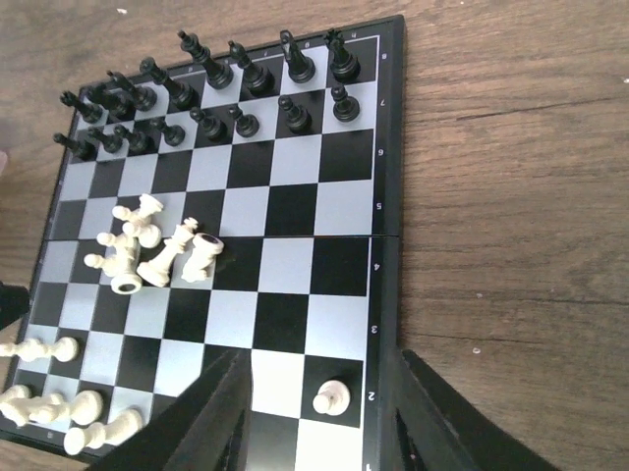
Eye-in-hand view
Prompt: Is the gripper going to be short of the white pawn near 332,397 even after moving 2.6 cm in the direction it points?
Response: yes

Prompt: To get my fingers lined up with the cream-white pawn near 121,429, which way and how far do I move sideways? Answer in cm. A rough figure will do.
Response: left 11

Prompt: Is the board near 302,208 at a distance of less than 20 cm from the tips of the gripper fingers?
Response: yes

